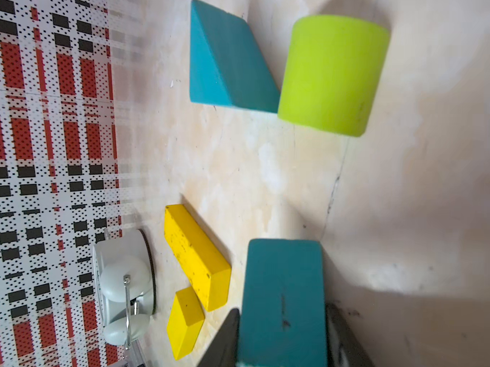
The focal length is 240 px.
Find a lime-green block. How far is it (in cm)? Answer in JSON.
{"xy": [338, 47], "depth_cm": 7.0}
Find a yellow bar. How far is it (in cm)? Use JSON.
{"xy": [206, 268], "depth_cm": 15.0}
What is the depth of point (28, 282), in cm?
47.3
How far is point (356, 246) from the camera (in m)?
0.086
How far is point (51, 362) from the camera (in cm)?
52.1
